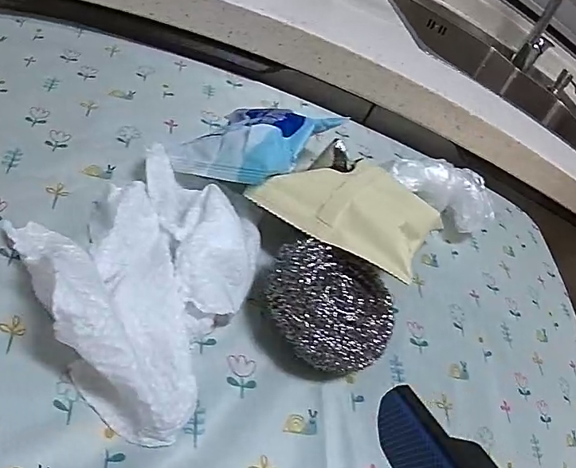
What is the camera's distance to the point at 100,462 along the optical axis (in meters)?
0.181

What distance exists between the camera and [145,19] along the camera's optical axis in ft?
1.331

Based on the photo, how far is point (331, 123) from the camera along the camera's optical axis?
351 millimetres

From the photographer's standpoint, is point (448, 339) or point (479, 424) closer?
point (479, 424)

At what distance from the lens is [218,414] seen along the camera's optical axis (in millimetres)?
221

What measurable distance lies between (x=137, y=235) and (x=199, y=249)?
34mm

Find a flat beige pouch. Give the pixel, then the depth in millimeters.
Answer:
[352,211], 287 millimeters

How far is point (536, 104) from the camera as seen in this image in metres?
0.962

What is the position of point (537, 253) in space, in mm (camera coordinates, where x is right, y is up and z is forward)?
(281, -18, 497)

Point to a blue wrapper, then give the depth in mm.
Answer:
(256, 143), 295 mm

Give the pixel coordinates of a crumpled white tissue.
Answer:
(145, 283)

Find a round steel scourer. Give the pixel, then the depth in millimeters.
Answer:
(328, 303), 250 millimeters

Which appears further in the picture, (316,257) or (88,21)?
(88,21)

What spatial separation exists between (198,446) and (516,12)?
1119 millimetres

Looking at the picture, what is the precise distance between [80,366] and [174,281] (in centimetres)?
6.2

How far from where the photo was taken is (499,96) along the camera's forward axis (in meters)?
0.587

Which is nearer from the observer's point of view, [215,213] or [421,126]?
[215,213]

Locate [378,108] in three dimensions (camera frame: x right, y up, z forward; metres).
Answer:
(0.096, 0.127, 0.489)

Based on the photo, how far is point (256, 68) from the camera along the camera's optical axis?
17.56 inches

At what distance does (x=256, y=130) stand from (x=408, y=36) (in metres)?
0.365

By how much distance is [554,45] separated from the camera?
0.942 m
